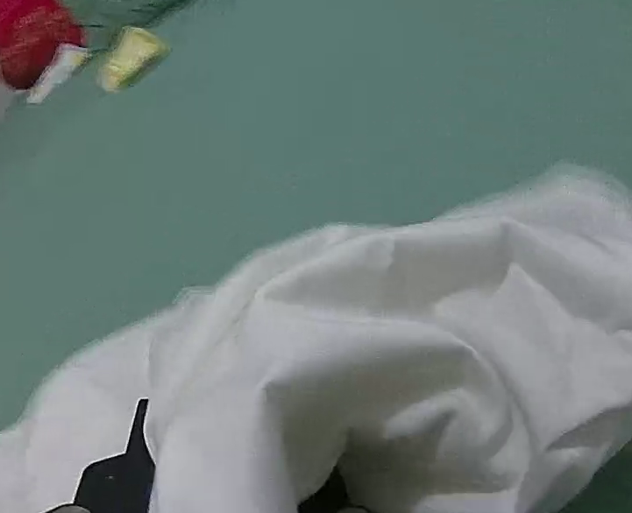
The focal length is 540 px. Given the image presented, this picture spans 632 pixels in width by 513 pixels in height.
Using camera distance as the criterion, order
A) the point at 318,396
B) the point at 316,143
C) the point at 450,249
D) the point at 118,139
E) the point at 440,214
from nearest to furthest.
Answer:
the point at 318,396 → the point at 450,249 → the point at 440,214 → the point at 316,143 → the point at 118,139

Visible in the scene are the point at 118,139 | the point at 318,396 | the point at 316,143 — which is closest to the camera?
the point at 318,396

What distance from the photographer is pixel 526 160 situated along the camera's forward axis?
9.18 inches

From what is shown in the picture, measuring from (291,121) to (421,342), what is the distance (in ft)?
1.00

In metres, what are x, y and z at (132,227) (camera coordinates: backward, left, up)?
(-0.384, 0.135, 0.022)

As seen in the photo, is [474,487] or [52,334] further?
[52,334]

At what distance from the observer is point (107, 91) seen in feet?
2.50

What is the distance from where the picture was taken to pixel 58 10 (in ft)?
3.94

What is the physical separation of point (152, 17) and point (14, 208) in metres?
0.61

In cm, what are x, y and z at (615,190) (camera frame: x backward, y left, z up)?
(-19.5, -12.3, 2.7)

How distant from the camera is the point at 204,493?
0.07 metres

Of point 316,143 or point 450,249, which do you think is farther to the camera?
point 316,143

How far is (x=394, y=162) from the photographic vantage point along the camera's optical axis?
0.920ft

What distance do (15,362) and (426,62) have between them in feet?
1.16

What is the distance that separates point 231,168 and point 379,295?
0.28 meters

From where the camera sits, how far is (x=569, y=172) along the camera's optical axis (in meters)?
0.21

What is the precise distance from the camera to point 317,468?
0.282 ft

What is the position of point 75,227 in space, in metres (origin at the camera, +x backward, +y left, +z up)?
(-0.449, 0.213, 0.028)

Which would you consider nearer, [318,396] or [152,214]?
[318,396]

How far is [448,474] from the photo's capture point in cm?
9.3

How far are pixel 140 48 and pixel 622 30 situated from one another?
67.9 centimetres

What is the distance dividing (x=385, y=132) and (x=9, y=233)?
0.47 metres

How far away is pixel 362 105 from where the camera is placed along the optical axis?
1.106ft
